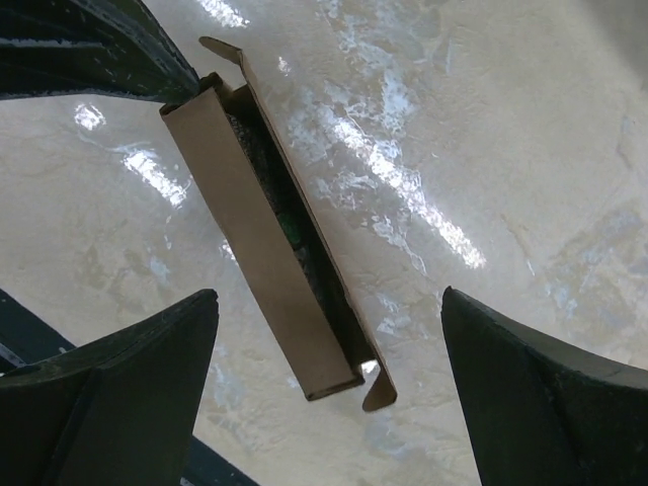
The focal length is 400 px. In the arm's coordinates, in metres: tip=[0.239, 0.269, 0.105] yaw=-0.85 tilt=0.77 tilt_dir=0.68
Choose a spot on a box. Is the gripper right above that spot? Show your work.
Box: pixel (316, 323)
Going straight down, the gripper lands at: (327, 287)
Gap right in the image: about -0.006 m
Gap up in the image: about -0.012 m
Image right, in the arm's axes = (cos(yaw), sin(yaw)) = (cos(-0.85), sin(-0.85)) = (0.660, -0.751)
Image up, in the arm's axes = (-sin(yaw), cos(yaw)) = (0.751, 0.660)
Move = gap right * image right + gap up * image up = -0.006 * (0.660, -0.751) + (-0.012) * (0.751, 0.660) = (-0.013, -0.003) m
New position = tip + move = (0.239, 0.269) + (-0.013, -0.003) = (0.226, 0.266) m
Distance to move = sqrt((-0.013)^2 + (-0.003)^2) = 0.013 m
Lined up (within 0.02 m)? 0.013 < 0.02, so yes
